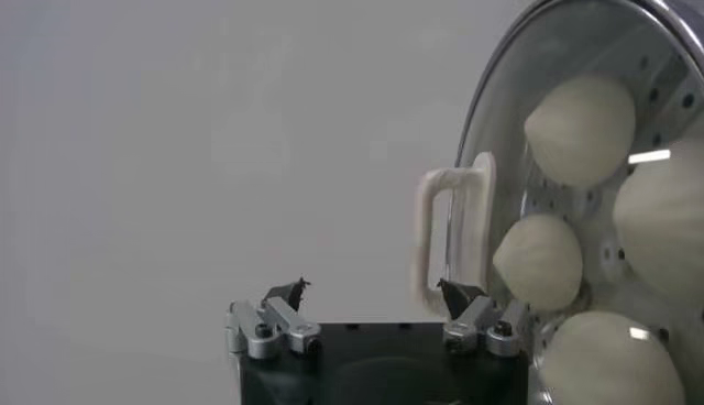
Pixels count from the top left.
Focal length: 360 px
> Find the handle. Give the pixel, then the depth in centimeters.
x=453, y=233, 33.4 centimeters
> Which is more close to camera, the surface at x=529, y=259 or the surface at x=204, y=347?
The surface at x=529, y=259.
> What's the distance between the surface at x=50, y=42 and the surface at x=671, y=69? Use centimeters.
81.0 centimeters.
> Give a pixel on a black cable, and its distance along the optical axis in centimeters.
No black cable in this image.
